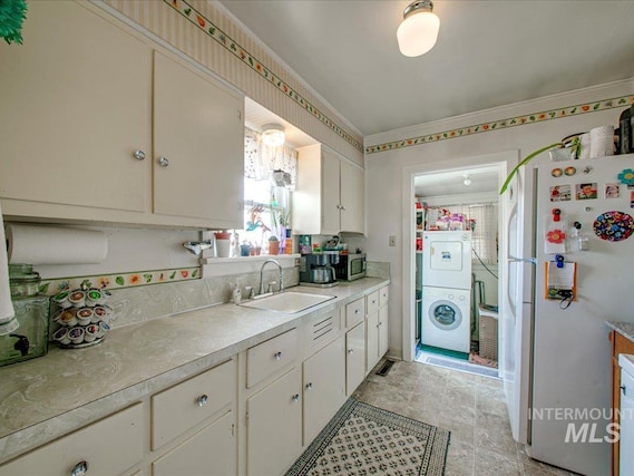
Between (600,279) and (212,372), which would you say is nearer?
(212,372)

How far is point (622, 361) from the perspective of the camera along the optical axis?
1107 millimetres

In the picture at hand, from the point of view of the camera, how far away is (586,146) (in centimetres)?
159

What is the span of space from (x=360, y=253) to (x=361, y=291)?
948mm

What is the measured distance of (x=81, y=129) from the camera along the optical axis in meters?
0.85

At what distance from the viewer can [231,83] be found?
1.43 meters

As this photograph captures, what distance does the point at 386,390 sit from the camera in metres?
2.30

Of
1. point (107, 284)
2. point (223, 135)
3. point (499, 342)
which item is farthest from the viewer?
point (499, 342)

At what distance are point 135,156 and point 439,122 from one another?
8.97 feet

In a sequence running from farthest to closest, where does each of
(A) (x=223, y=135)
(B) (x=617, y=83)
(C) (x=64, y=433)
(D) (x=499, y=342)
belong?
(D) (x=499, y=342)
(B) (x=617, y=83)
(A) (x=223, y=135)
(C) (x=64, y=433)

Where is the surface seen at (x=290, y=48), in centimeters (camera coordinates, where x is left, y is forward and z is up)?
(18, 171, 121)

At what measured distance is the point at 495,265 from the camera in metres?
3.92

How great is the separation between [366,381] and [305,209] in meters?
1.65

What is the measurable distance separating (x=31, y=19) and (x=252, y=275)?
1488 millimetres

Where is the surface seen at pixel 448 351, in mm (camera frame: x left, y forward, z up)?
(-1679, 3497, -1460)

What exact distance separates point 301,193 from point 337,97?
87 cm

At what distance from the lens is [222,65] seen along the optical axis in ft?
4.56

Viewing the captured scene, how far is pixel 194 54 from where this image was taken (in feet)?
4.10

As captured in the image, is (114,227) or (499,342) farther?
(499,342)

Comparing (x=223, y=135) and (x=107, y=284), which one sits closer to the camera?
(x=107, y=284)

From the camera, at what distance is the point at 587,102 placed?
2.19 m

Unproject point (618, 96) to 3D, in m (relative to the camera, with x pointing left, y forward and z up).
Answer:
(-2.27, 2.09, 1.07)

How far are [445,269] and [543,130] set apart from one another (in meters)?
1.86
